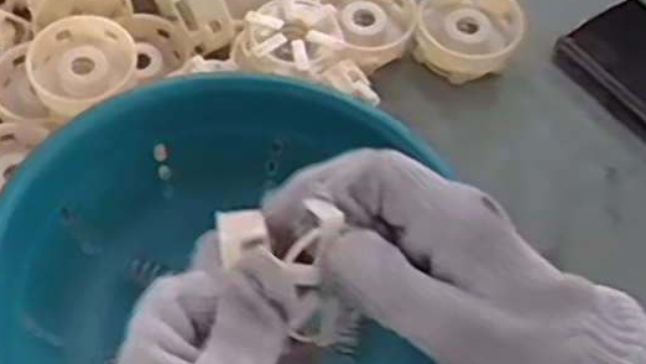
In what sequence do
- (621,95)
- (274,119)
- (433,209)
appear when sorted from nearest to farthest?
(433,209)
(274,119)
(621,95)

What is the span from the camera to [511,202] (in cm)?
59.7

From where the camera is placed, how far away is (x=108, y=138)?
502mm

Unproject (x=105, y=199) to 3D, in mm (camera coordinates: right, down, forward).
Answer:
(-132, 10, 519)

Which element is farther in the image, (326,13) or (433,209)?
(326,13)

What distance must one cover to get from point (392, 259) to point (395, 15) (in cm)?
33.1

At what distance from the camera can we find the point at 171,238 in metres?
0.563

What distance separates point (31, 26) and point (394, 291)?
1.232 feet

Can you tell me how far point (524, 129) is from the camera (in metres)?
0.617

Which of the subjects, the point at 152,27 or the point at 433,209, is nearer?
the point at 433,209

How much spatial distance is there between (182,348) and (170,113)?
0.693 ft

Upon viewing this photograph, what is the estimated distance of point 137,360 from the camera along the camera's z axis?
0.332m

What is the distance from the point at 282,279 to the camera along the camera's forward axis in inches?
13.41

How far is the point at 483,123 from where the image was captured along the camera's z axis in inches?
24.39

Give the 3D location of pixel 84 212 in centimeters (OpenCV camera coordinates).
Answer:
(-14.3, 1.8, 50.8)

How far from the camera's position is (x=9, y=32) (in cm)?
58.9

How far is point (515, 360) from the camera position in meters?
0.342

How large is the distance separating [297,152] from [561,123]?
18.7cm

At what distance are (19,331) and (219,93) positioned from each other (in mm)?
180

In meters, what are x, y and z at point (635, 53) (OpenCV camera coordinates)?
(0.200, -0.082, 0.625)

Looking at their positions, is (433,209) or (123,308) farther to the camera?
(123,308)

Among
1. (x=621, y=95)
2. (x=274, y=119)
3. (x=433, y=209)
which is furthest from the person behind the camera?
(x=621, y=95)

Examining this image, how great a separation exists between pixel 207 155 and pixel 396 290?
233 mm
